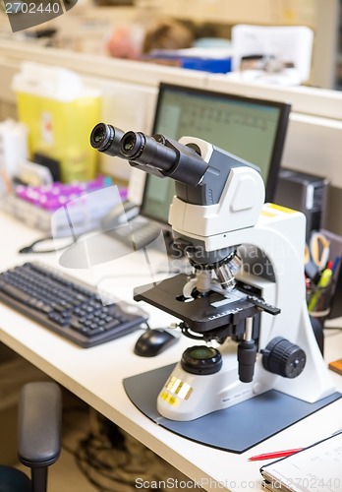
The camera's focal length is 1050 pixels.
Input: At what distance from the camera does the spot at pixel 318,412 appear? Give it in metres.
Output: In this image, the depth of the spot at pixel 318,412 is roughly 1.74 m.
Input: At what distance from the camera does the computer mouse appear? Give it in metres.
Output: In this image, the depth of the computer mouse is roughly 1.89 m.
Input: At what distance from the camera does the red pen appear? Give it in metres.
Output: In this image, the depth of the red pen is roughly 1.63 m.
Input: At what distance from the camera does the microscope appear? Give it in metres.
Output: In this image, the depth of the microscope is roughly 1.69 m.
